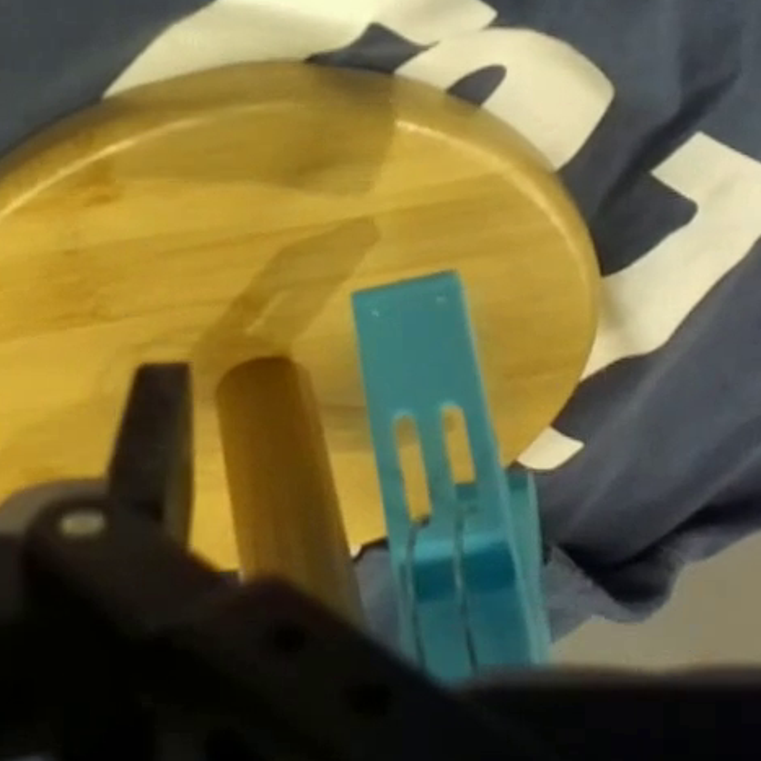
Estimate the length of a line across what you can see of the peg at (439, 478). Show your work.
True size ~ 2.4 cm
Edges: (379, 487), (508, 468)
Size in pixels = sqrt((508 - 379)**2 + (487 - 468)**2) = 130 px
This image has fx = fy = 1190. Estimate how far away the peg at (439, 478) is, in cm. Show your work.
Distance = focal length * true size / size in pixels = 1190 * 2.4 / 130 = 22.0 cm
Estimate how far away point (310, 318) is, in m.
0.263
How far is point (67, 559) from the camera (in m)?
0.110
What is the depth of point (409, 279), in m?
0.233
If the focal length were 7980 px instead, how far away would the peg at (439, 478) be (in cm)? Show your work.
Distance = focal length * true size / size in pixels = 7980 * 2.4 / 130 = 147.3 cm
